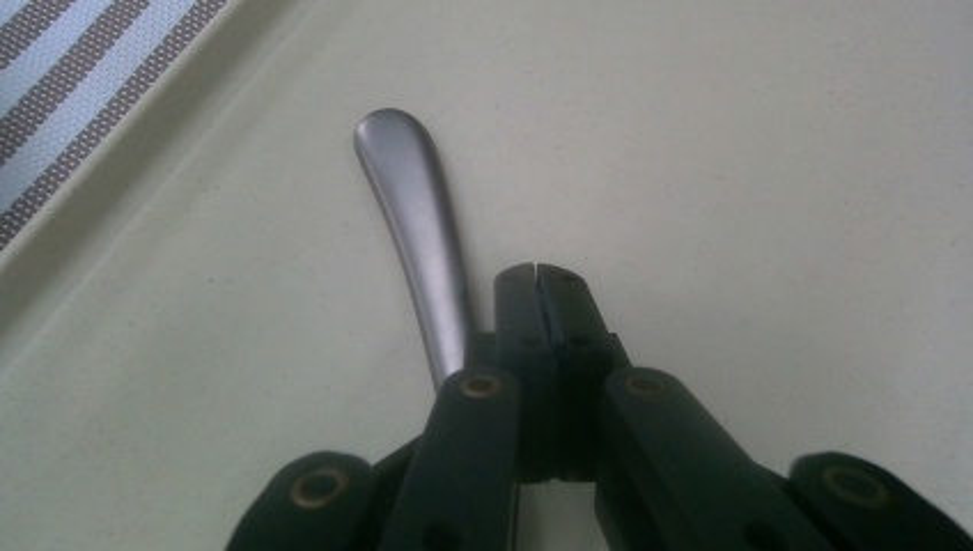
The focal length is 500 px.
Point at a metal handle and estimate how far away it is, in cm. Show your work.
Position in the image: (416, 230)
Endpoints: (398, 251), (455, 233)
Apparent size = sqrt((455 - 398)^2 + (251 - 233)^2) = 60 px
Actual size ≈ 1.4 cm
Distance = focal length * actual size / apparent size = 500 * 1.4 / 60 = 11.7 cm
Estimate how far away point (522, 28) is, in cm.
14.1
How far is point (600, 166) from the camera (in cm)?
12.9
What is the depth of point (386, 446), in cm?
10.9
